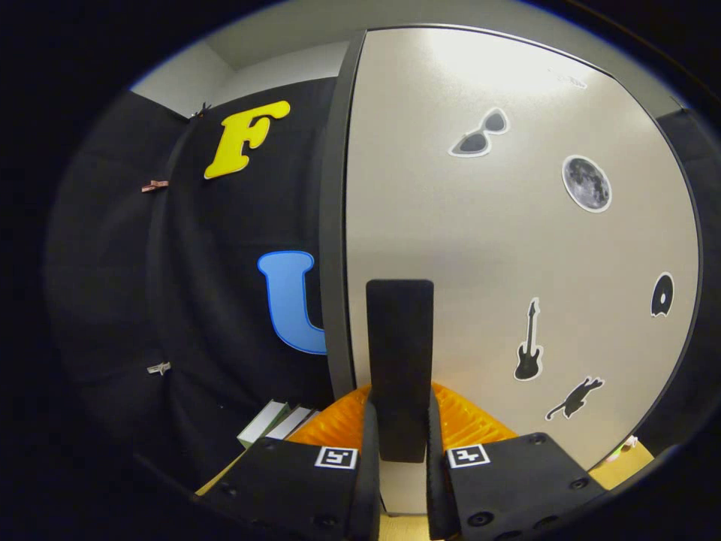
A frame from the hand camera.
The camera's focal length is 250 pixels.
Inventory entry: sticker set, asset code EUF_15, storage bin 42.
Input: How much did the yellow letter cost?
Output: Can't tell from the photo.
Input: What's the camera depth reading for the spot at pixel (485, 345)? A rough figure will do. Use a full sentence.
Output: The camera is separated from the spot at pixel (485, 345) by 127 millimeters.
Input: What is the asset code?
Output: The asset code is EUF_15.
Input: Give the depth of the spot at pixel (282, 352) relative to the camera. A rough figure will do. Use a full sentence.
Output: From the viewpoint of this photo, the spot at pixel (282, 352) is 629 millimeters away.
Input: is the beige door at (517, 248) closer than 170 millimeters to the camera
Output: yes
Input: How far is the spot at pixel (473, 330) from me, looking through this camera? A rough figure will do. Use a full sentence.
Output: The spot at pixel (473, 330) lies at roughly 129 millimeters from the camera.
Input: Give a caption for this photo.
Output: A gripper faces a pale panel dotted with stickers, beside a black cloth with big colourful letters.
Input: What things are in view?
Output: A pale panel with stickers, a yellow letter and a blue letter on black fabric, some clips, some books and a black gripper with orange parts.
